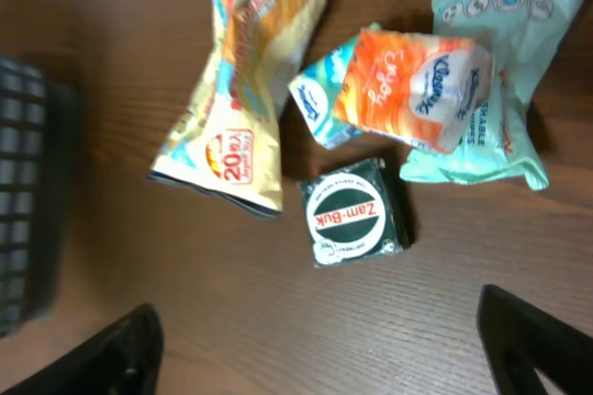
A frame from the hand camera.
<question>Were the photo reflected across its horizontal midline, where would the orange packet at pixel (416, 83) end up, right or left?</question>
<answer>Right.</answer>
<question>Told to pick the object farther right in the photo, which should the robot choose: the orange packet at pixel (416, 83) or the pale green packet at pixel (518, 26)?</question>
<answer>The pale green packet.</answer>
